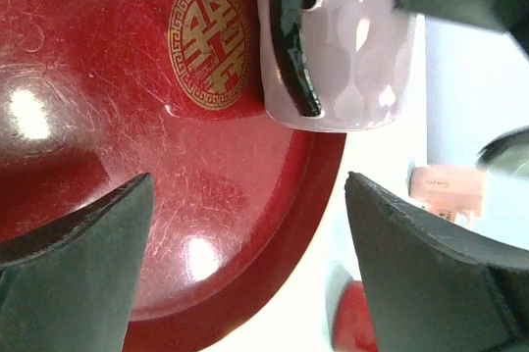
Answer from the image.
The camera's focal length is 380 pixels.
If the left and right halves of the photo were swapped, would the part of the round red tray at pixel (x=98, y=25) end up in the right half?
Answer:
yes
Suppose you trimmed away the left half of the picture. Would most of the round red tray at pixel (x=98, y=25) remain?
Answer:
no
